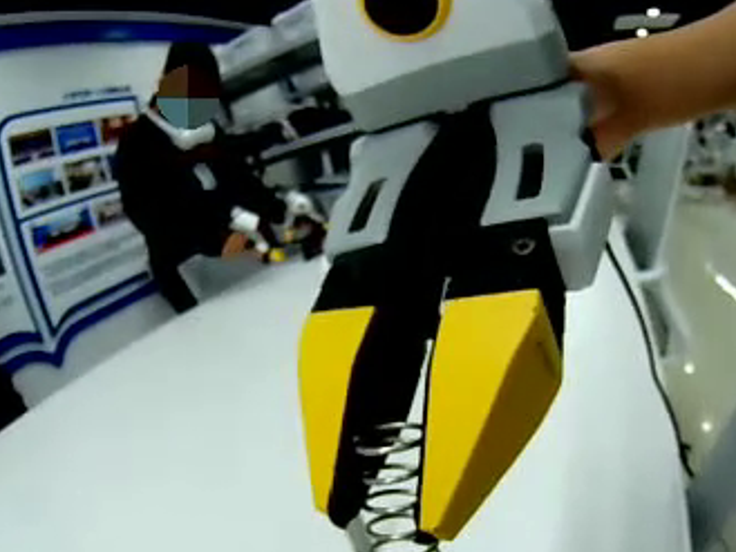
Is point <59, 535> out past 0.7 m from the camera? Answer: nope
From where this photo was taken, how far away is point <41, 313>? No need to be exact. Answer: 1.9 m
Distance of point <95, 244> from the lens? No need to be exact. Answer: 2.2 m
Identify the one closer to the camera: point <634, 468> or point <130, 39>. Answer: point <634, 468>
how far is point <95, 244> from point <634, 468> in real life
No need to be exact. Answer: 2.5 m
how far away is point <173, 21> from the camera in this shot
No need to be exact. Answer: 2.7 m
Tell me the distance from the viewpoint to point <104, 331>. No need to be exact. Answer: 2.2 m
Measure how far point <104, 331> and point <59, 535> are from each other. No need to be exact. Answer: 2.1 m
